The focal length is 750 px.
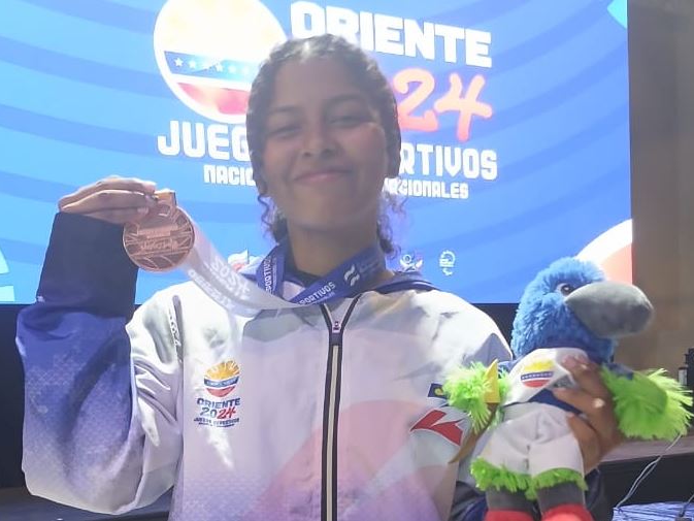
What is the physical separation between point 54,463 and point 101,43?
1298 millimetres

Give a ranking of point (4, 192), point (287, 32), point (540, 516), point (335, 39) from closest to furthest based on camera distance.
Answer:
point (540, 516), point (335, 39), point (4, 192), point (287, 32)

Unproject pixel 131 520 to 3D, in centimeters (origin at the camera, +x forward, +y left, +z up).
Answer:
(148, 43, -52)

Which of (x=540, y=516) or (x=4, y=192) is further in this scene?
(x=4, y=192)

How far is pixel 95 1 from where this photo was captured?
1.80 m

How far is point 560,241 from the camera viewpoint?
8.27ft

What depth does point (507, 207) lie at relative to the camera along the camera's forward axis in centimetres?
240

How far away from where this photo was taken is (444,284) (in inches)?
88.9

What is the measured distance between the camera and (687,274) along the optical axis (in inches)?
129

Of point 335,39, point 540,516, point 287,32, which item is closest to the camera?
point 540,516

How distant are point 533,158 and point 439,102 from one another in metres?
0.41

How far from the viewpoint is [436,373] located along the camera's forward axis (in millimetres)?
851

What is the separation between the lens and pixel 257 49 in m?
1.99

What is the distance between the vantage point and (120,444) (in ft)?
2.58

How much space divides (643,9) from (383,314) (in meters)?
2.79

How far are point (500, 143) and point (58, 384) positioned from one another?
6.18ft

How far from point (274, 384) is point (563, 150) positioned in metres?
1.97

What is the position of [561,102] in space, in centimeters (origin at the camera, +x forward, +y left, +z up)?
(258, -72, 53)

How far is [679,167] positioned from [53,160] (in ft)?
8.45

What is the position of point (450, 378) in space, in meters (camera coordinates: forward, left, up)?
(0.75, -0.10, -0.12)

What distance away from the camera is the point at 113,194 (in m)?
0.78

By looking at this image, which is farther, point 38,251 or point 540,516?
point 38,251

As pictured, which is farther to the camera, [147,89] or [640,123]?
[640,123]
